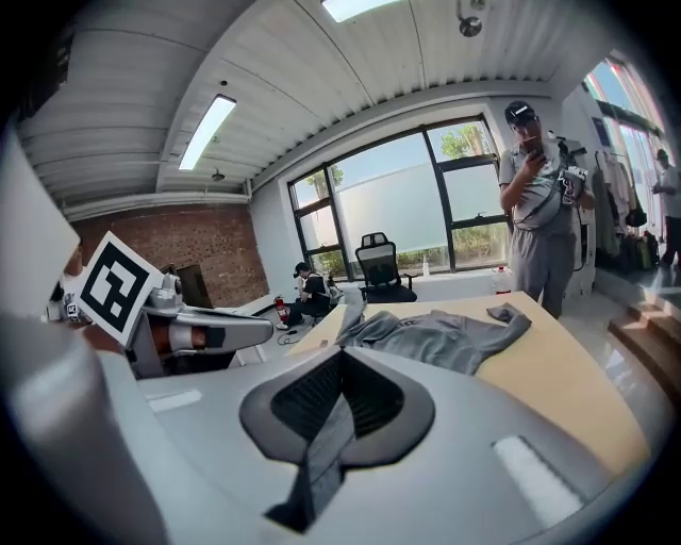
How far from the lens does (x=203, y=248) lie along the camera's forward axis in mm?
2323

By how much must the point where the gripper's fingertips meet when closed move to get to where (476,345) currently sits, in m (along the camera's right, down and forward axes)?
(0.378, 0.165, 0.255)

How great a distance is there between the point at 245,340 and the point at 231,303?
11.144 feet

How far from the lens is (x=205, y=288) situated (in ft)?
3.35

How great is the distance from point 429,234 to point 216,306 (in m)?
3.75

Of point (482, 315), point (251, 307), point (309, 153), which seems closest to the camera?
point (482, 315)

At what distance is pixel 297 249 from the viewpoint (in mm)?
2987

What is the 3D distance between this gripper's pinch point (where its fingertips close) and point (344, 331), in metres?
0.55

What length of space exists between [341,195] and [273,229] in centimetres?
147.7

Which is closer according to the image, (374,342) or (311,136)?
(374,342)

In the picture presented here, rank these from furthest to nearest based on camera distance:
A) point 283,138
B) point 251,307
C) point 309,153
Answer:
1. point 251,307
2. point 309,153
3. point 283,138

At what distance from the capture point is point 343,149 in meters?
2.12

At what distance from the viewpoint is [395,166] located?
6.752 feet

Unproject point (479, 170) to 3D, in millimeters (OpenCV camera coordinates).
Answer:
(1738, -1290, 1548)

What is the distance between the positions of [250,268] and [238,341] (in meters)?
3.59

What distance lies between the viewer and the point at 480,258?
185.4 cm

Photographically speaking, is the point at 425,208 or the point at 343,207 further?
the point at 343,207

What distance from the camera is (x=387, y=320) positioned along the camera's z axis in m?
0.59

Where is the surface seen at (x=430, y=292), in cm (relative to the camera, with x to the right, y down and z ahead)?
(111.5, 30.4, 198.6)

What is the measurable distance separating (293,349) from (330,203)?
8.030 feet

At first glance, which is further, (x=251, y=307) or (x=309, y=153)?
(x=251, y=307)

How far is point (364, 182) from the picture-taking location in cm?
231.1

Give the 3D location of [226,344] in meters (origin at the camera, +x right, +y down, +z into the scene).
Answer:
(-0.110, 0.069, 0.119)

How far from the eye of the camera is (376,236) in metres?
1.95

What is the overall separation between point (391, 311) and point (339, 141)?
2.41 m

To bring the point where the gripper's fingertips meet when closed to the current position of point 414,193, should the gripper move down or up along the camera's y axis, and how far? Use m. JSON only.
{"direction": "up", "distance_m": 1.125}

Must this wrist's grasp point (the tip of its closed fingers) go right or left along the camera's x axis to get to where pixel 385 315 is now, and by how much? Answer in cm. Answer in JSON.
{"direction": "right", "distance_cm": 16.4}
